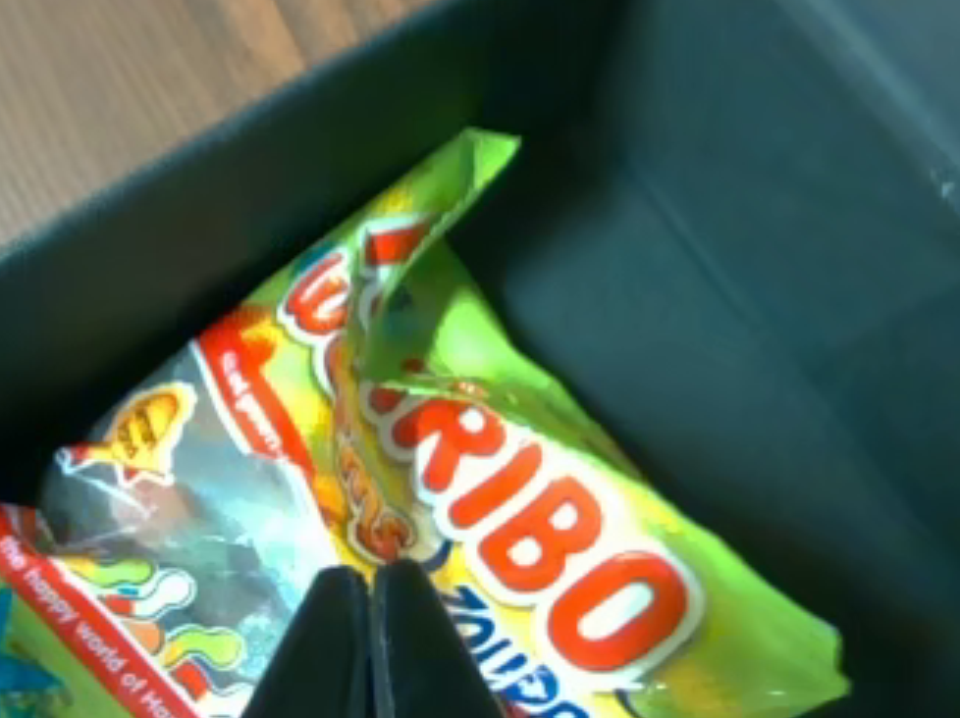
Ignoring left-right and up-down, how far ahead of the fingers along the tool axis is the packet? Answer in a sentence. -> The fingertips would come level with the packet after a forward move of 6.6 centimetres.
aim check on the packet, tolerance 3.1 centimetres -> Yes
